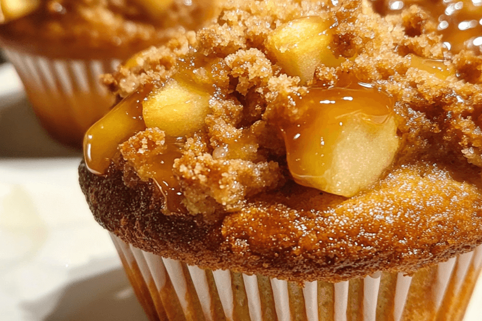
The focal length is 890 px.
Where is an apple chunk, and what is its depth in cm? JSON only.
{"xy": [342, 140], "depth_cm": 14.6}
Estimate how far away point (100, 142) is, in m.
0.161
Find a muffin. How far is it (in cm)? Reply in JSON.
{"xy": [305, 187], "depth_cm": 15.3}
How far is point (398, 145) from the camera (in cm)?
15.5
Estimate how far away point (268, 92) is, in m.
0.152
